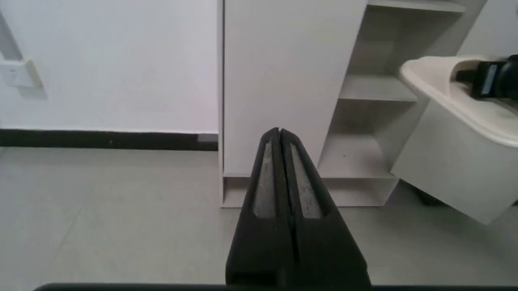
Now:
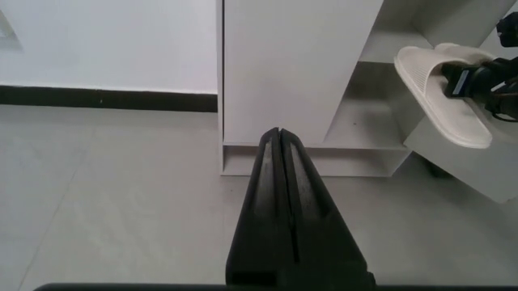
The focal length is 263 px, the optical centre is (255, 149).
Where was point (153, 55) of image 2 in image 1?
[161, 100]
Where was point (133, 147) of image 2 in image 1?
[139, 183]
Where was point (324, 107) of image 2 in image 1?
[313, 140]
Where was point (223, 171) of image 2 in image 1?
[223, 203]
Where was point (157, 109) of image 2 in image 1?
[162, 148]
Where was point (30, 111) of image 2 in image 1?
[45, 152]
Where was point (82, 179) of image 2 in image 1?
[90, 213]
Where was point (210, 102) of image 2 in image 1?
[212, 142]
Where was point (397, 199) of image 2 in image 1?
[391, 227]
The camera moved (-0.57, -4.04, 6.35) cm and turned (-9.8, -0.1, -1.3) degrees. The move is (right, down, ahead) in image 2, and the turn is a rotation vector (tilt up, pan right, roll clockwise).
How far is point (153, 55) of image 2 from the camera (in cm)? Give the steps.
Match in image 1: (161, 100)
Lens distortion: small
Corrected for the turn = (161, 100) rotated by (9.8, 0.1, 1.3) degrees = (159, 49)
Disparity in x = 159 − 153 = 6 px, too small to triangulate
Depth ≈ 80.4 cm
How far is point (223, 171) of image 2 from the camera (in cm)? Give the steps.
Match in image 1: (223, 203)
Lens distortion: small
Corrected for the turn = (223, 203) rotated by (9.8, 0.1, 1.3) degrees = (223, 157)
Disparity in y = 157 − 171 = -14 px
Pixels from centre = 157 − 149 = 8 px
Depth = (focal length × move down − pixels from centre × move ahead) ÷ disparity = (263 × (-4.04) − 8 × 6.35) ÷ (-14) = (-1062.52 − 50.8) ÷ (-14) = -1113.32 ÷ (-14) = 79.5 cm
